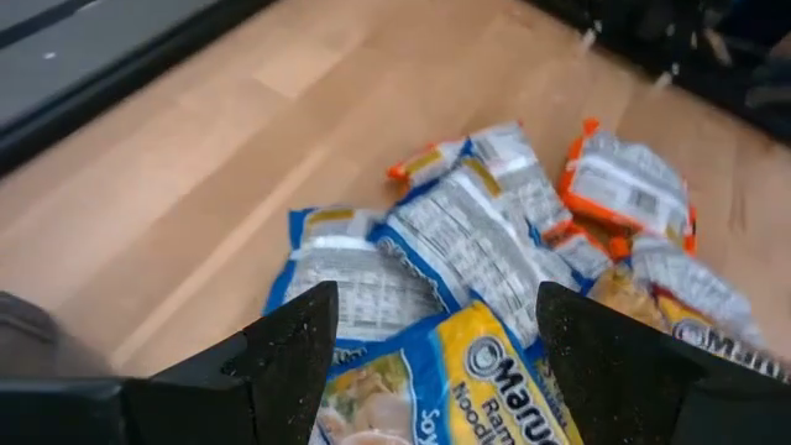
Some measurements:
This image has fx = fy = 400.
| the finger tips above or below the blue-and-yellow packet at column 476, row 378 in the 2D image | Above. |
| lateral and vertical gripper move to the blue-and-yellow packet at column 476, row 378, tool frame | Right by 2.9cm, down by 8.6cm. |
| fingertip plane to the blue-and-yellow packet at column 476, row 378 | 6.7cm. |
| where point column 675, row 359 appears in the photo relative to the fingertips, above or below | Below. |
